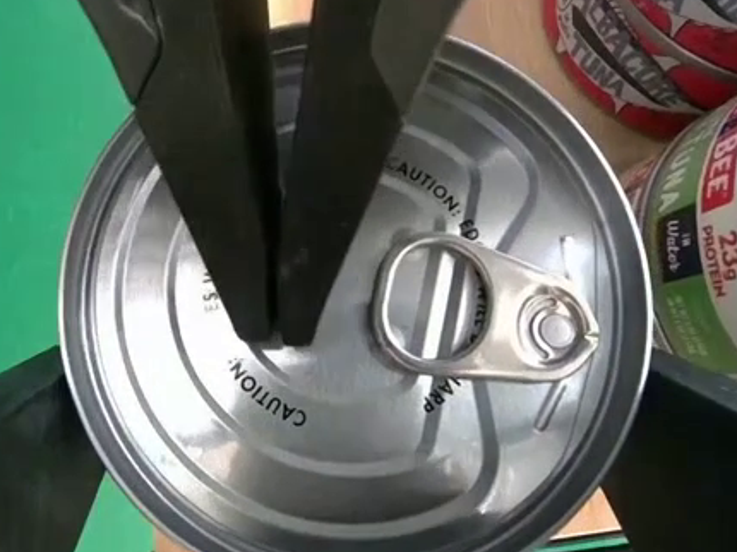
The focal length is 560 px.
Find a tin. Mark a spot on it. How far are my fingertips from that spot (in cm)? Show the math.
Where the fingertips would meet: at (355, 351), depth ≈ 10.9 cm
Tin: at (293, 453), depth ≈ 8.3 cm
Forward = object depth - fingertip depth = 8.3 - 10.9 = -2.6 cm
Right of the fingertips ≈ -1.2 cm
Down from the fingertips ≈ 1.1 cm
Distance = √(forward² + right² + down²) = √((-2.6)² + (-1.2)² + 1.1²) = 3.1 cm
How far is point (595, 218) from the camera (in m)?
0.082
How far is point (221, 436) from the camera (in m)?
0.084
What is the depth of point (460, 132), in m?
0.086
